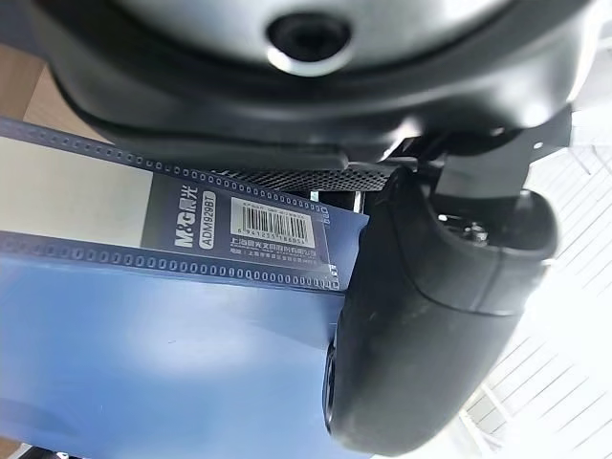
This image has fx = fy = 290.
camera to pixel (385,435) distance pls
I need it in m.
That's 0.093m.
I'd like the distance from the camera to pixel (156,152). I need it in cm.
Estimated at 6.5cm.
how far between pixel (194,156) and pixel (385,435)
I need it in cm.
My estimate is 10.0cm.
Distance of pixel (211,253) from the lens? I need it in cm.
It's roughly 9.0cm from the lens.
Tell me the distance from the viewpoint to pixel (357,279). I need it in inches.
I'd say 3.2in.
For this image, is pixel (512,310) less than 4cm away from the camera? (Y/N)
N
